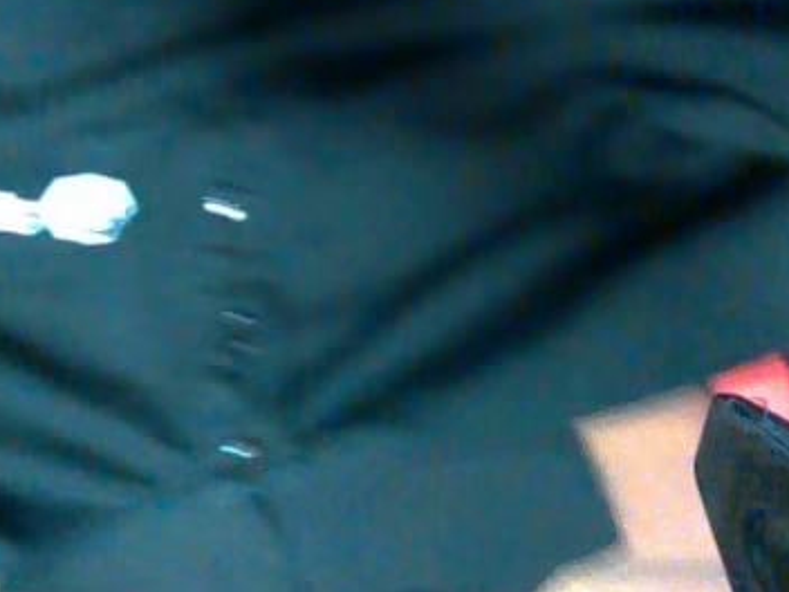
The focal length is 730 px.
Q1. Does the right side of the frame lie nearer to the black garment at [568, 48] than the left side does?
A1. yes

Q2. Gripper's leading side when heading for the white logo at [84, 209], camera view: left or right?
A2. left

